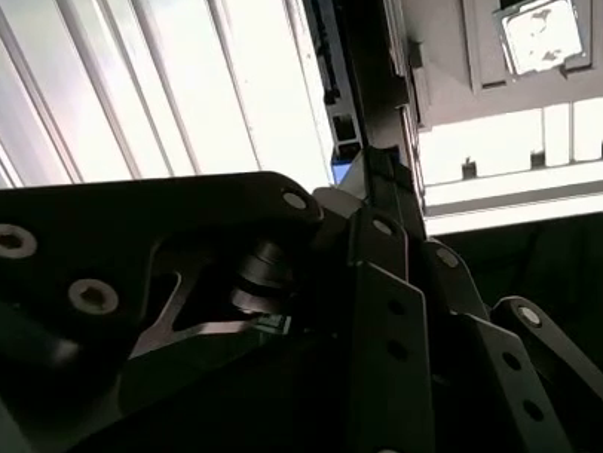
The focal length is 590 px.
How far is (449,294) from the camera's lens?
11.1 centimetres

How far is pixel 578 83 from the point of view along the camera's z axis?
30.0 centimetres

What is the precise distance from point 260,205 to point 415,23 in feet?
0.728

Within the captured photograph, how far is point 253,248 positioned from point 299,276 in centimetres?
1.2

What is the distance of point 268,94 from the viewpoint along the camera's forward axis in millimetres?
332

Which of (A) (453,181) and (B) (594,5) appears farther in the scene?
(A) (453,181)

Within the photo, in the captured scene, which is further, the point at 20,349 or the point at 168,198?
the point at 168,198

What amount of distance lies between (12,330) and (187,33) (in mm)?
275

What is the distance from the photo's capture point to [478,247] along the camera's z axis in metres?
1.278

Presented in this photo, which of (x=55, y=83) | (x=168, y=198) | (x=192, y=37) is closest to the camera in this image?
(x=168, y=198)

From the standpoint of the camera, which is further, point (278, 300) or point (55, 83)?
point (55, 83)

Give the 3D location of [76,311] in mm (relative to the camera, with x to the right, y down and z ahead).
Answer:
(-26, 10, 71)

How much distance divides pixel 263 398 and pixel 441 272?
55 millimetres

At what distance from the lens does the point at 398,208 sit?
139mm

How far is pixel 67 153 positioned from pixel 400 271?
307 mm

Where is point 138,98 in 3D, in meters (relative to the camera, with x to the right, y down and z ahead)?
(-0.093, -0.073, 0.342)

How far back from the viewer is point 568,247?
1288 millimetres

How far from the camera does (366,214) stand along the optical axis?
12.1cm

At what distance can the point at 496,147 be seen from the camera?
13.14 inches

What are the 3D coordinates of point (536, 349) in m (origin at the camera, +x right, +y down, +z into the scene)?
(0.045, 0.024, 0.110)

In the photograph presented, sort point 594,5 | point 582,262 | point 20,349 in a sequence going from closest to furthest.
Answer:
1. point 20,349
2. point 594,5
3. point 582,262

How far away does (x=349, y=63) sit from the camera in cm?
16.1

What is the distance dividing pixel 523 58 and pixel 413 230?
19.5 cm
